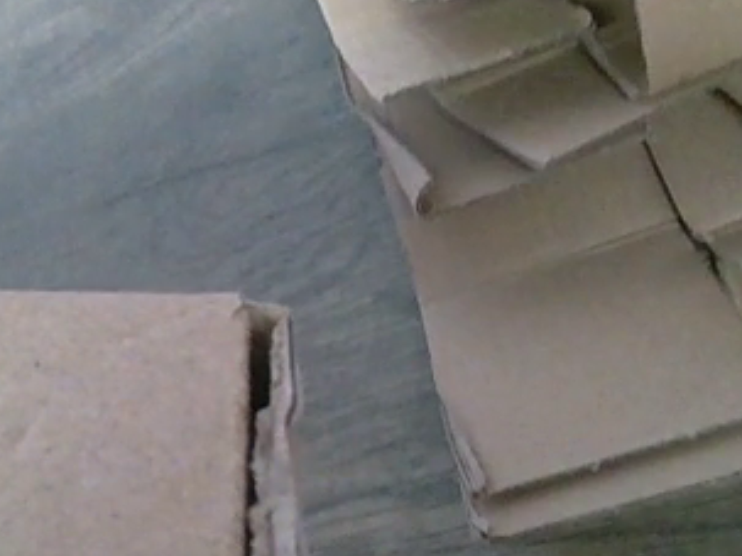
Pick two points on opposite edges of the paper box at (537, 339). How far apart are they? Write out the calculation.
Actual size ≈ 5.5 cm
Edge pixels: (434, 366), (721, 292)
Size in the image = √((721 - 434)² + (366 - 292)²) = 296 px
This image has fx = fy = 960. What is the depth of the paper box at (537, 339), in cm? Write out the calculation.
Distance from the camera = focal length · actual size / size in the image = 960 · 5.5 / 296 = 17.8 cm
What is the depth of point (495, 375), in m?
0.189
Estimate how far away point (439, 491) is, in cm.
20.7
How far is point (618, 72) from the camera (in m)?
0.185
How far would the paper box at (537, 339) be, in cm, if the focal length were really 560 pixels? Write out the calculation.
Distance from the camera = focal length · actual size / size in the image = 560 · 5.5 / 296 = 10.4 cm
